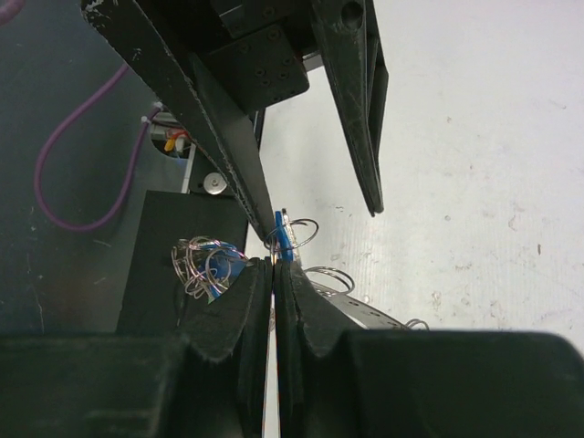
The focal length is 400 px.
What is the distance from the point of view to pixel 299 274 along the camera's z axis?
0.406 ft

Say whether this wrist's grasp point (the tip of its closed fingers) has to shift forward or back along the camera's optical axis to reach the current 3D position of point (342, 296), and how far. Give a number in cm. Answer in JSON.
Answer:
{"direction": "forward", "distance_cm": 30.2}

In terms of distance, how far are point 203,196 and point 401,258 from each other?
0.251 meters

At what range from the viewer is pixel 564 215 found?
1.587 feet

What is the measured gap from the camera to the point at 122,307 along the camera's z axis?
0.451m

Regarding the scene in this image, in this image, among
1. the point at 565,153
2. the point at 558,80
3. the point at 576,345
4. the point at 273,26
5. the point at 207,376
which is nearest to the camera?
the point at 207,376

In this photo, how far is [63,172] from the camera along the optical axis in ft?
1.667

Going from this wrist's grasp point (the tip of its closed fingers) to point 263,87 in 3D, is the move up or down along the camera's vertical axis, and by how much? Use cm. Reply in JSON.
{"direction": "up", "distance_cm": 8.4}

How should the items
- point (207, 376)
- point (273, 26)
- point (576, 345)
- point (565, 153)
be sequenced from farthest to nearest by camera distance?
1. point (565, 153)
2. point (576, 345)
3. point (273, 26)
4. point (207, 376)

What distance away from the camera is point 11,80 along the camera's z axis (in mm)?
552

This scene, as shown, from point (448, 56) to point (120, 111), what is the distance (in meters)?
0.461

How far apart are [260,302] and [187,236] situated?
384 millimetres

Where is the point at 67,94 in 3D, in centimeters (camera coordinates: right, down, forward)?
(-31.6, -17.6, 54.4)

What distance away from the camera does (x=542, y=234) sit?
477mm

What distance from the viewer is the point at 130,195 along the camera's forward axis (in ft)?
1.628

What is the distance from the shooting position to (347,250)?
47.4 centimetres

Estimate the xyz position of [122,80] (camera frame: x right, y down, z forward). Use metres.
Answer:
(-0.239, -0.195, 0.550)

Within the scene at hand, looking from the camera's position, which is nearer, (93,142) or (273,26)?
(273,26)

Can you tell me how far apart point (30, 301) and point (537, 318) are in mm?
585

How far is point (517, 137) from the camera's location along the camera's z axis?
517 mm

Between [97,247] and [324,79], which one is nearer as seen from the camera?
[97,247]

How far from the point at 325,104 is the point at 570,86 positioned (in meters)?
0.332

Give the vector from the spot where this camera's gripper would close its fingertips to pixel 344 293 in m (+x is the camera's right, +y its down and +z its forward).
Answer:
(0.067, 0.067, 0.306)

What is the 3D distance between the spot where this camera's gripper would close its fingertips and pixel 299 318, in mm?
62

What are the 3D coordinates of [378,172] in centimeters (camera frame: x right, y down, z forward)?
(3.7, -2.0, 17.0)

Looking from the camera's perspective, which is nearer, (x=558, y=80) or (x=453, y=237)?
(x=453, y=237)

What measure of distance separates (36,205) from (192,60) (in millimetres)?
445
